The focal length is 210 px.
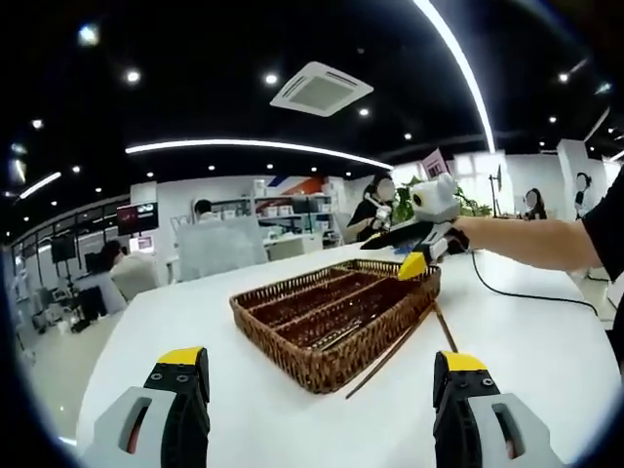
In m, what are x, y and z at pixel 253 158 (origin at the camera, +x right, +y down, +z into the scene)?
(-1.724, -2.343, 4.470)

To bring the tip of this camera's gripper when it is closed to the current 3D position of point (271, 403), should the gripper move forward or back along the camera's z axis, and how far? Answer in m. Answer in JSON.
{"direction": "forward", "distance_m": 0.032}

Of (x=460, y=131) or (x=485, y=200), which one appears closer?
(x=460, y=131)

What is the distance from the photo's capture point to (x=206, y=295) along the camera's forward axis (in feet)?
1.752

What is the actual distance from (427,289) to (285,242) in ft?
10.428

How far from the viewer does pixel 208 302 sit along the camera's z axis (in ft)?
1.557

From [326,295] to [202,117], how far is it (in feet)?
10.937

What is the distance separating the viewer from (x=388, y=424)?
11.6 cm

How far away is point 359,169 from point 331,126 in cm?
247.1

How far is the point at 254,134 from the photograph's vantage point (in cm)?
314.6

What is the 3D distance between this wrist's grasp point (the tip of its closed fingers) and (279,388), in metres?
0.115

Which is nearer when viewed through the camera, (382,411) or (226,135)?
(382,411)

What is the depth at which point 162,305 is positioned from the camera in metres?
0.453

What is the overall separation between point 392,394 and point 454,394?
4.83 inches

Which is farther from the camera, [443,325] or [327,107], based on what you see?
[327,107]

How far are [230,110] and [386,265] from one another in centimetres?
317.2

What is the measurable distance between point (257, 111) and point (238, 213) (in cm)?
299.4

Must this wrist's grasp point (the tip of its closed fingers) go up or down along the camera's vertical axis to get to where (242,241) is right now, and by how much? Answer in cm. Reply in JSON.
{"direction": "up", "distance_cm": 11.7}

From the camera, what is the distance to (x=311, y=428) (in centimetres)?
12.4

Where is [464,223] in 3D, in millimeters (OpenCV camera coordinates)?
(235, -51, 287)

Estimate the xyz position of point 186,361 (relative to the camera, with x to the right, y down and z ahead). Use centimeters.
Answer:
(-6.8, 5.3, 7.6)

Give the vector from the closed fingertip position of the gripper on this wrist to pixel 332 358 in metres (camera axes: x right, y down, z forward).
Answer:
(0.010, 0.045, 0.048)

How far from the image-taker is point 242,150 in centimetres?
394.0

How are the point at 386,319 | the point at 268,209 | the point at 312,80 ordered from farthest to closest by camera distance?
the point at 268,209 → the point at 312,80 → the point at 386,319

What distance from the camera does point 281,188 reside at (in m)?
5.560

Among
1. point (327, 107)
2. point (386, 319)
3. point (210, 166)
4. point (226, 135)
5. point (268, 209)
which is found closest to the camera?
point (386, 319)

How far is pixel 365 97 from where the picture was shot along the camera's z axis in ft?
7.706
